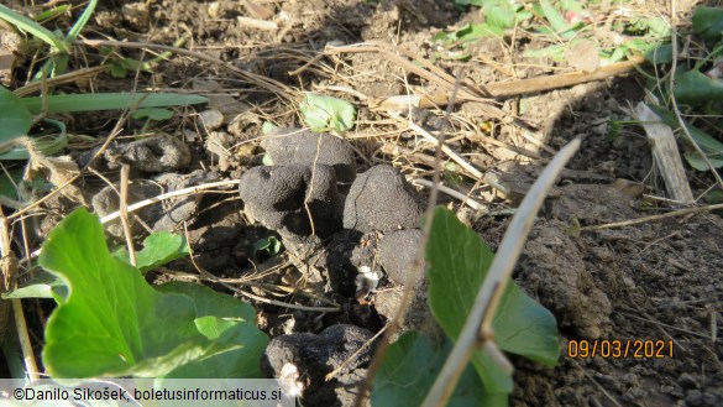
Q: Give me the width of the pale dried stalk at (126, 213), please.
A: Roughly 0.3cm.
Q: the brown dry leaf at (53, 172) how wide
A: Roughly 1.3cm.
